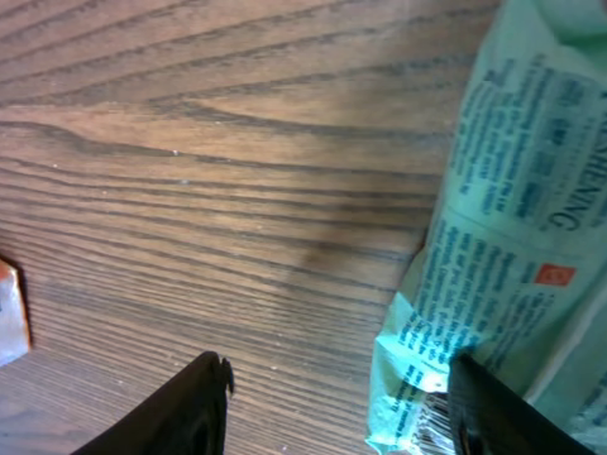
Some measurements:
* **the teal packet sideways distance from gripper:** right by 44 mm
